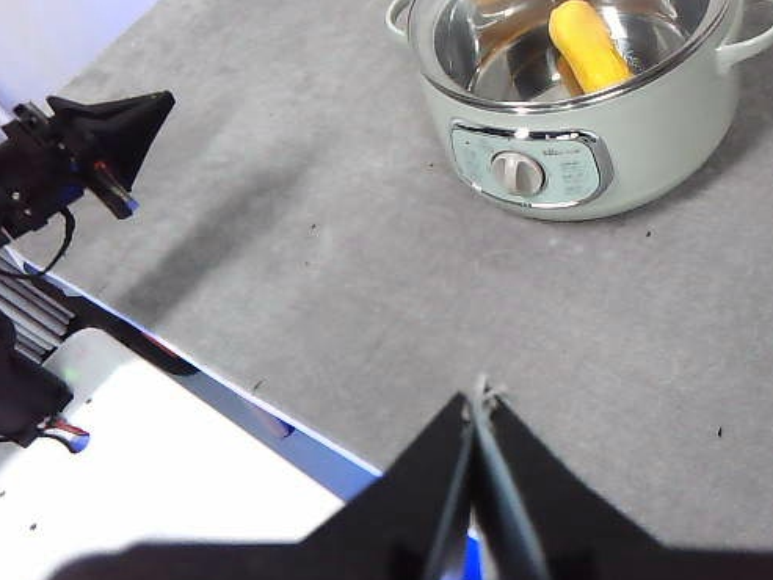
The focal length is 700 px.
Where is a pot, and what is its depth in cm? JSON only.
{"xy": [573, 134], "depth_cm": 46.0}
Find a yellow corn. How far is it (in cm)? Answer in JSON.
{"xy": [591, 43], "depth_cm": 54.3}
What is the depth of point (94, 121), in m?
0.51
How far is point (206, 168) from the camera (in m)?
0.71
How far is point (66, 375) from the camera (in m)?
0.60
